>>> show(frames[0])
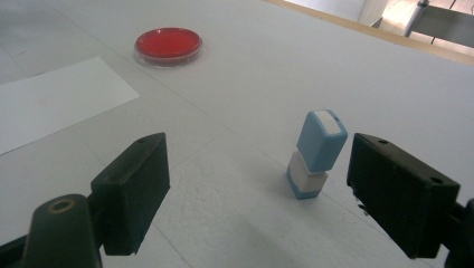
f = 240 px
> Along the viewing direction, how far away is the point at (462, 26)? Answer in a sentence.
That's 123.7 centimeters.
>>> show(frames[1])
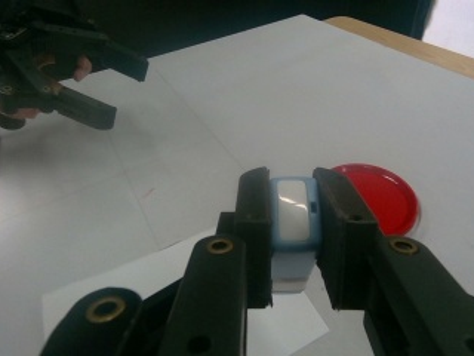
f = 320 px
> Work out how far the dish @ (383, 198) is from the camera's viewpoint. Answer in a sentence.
It's roughly 22.7 centimeters from the lens.
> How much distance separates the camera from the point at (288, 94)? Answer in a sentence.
That's 37.6 centimeters.
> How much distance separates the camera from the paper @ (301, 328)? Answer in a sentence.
The camera is 18.2 centimeters from the paper @ (301, 328).
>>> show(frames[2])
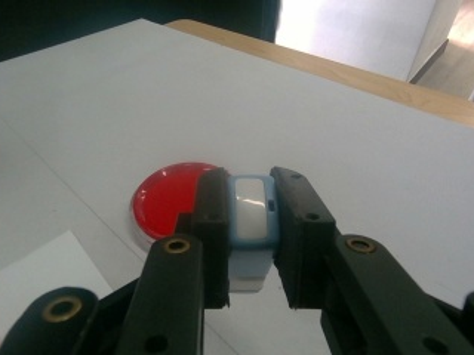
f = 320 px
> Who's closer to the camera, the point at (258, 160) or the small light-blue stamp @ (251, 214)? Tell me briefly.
Should be the small light-blue stamp @ (251, 214).
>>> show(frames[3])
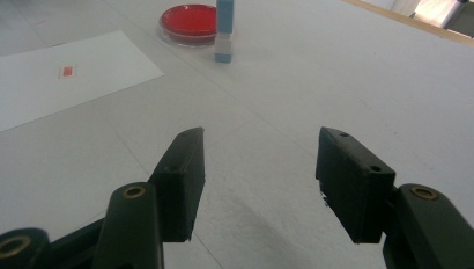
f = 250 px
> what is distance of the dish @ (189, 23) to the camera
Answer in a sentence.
It's 27.7 centimeters away.
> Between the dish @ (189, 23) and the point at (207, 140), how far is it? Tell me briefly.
~16.2 centimeters
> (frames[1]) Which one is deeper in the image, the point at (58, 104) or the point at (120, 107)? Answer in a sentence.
My answer is the point at (120, 107).
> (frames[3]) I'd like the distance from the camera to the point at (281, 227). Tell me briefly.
Around 13.9 centimeters.
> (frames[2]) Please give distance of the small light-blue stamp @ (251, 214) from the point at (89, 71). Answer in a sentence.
The distance is about 39.8 centimeters.
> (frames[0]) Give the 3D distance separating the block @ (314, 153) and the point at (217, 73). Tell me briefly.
Estimated: 17.2 centimeters.
